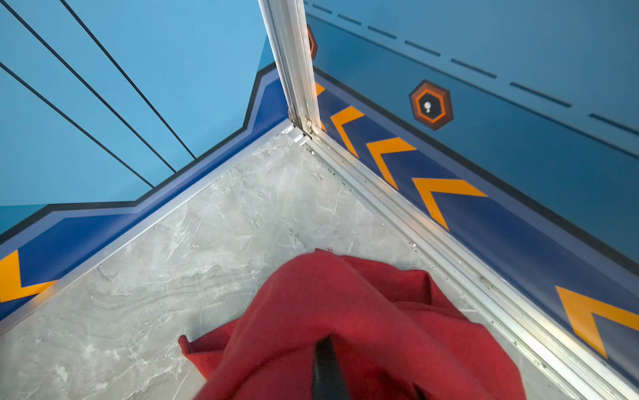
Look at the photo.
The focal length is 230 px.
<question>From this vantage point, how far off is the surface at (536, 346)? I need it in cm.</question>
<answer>Around 22.2 centimeters.</answer>
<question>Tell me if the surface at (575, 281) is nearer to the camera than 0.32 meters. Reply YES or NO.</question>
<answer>YES</answer>
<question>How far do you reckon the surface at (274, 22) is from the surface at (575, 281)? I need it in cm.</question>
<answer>I get 40.8 centimeters.</answer>
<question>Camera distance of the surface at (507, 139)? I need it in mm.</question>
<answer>About 186 millimeters from the camera.</answer>
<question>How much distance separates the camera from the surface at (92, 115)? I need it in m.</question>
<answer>0.244 meters from the camera.</answer>
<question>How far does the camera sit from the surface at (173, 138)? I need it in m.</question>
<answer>The surface at (173, 138) sits about 0.316 meters away.</answer>
